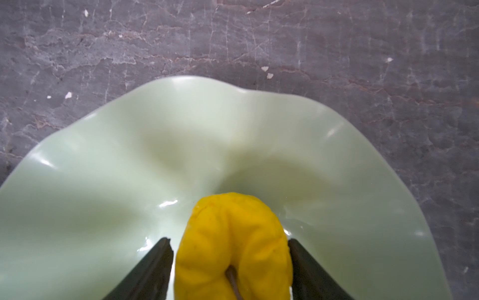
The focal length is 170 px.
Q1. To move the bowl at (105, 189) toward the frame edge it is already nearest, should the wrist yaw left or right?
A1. right

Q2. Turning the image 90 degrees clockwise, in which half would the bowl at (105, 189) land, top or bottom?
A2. top

